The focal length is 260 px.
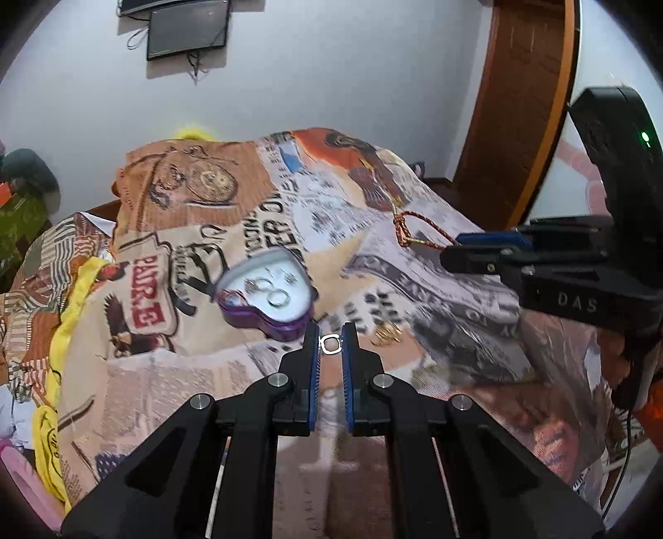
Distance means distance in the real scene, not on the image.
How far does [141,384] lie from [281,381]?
0.623 ft

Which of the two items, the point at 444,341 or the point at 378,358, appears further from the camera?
the point at 444,341

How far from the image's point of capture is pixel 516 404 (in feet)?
0.420

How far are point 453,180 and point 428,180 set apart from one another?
242 mm

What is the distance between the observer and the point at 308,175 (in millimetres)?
486

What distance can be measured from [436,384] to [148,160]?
62.8cm

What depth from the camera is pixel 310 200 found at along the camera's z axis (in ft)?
1.434

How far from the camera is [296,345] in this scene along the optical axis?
0.235 metres

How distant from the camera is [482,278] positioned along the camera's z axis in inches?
11.56

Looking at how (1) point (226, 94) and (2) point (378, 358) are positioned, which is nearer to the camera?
(2) point (378, 358)

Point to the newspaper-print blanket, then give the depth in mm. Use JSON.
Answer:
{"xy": [414, 270], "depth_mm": 276}

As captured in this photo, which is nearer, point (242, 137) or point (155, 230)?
point (155, 230)

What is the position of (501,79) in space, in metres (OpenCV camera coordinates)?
(1.288, -1.429, 1.210)

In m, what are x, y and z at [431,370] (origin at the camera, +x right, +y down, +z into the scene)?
(0.077, 0.080, 0.175)

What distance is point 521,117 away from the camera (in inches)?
47.13

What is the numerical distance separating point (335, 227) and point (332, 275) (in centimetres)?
8.8

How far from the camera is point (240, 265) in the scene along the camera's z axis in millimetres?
263

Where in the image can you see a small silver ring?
[330,344]

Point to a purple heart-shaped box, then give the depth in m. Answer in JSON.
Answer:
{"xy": [265, 297], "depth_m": 0.246}

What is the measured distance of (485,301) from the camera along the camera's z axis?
0.809 feet
